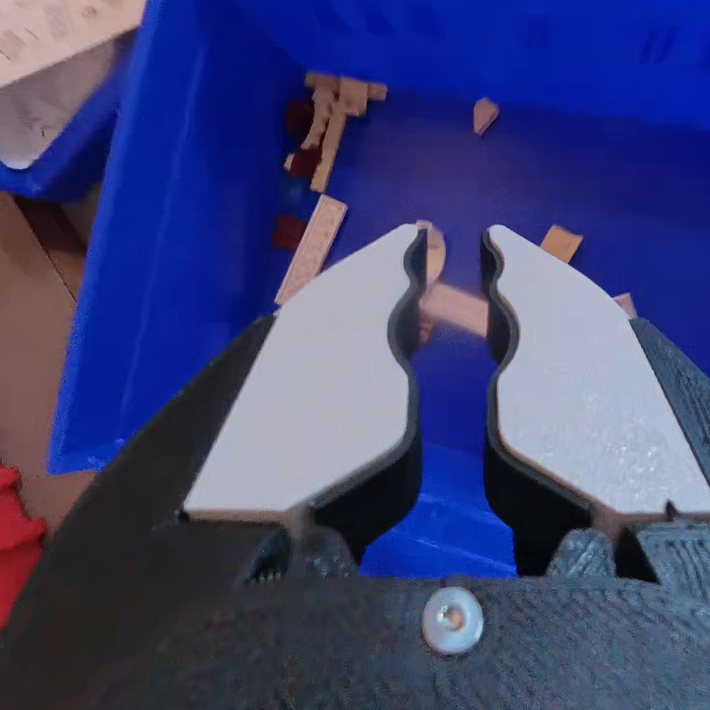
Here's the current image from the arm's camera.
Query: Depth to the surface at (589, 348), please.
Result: 0.083 m.
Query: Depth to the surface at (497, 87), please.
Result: 0.224 m.
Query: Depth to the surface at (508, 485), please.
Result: 0.073 m.
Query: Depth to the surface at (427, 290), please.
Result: 0.260 m.
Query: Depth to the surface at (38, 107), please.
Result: 0.290 m.
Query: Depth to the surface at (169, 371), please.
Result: 0.260 m.
